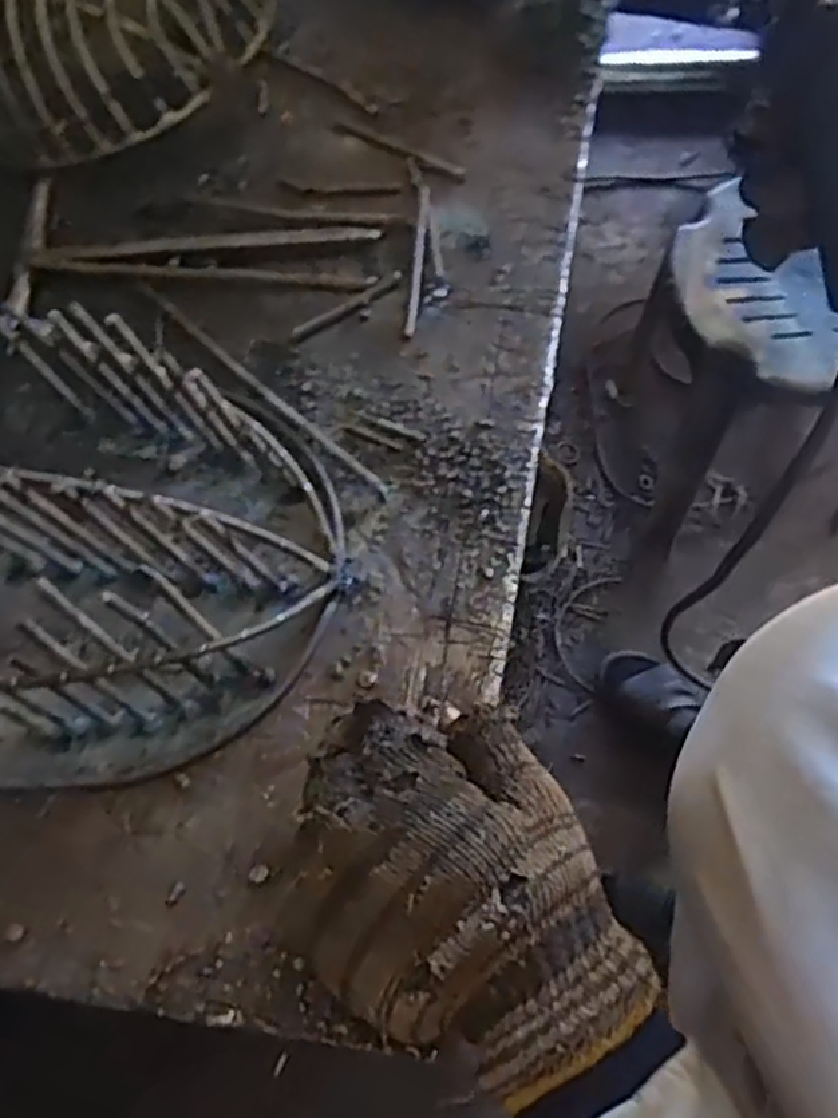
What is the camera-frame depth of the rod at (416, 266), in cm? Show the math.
Edge pixels: (420, 173), (410, 340)
Real size parallel to the image plane ≈ 10.1 cm
Apparent size = √((420 − 410)² + (340 − 173)²) = 167 px
Focal length ≈ 900 px
Distance = focal length × real size ÷ apparent size = 900 × 10.1 ÷ 167 = 54.4 cm
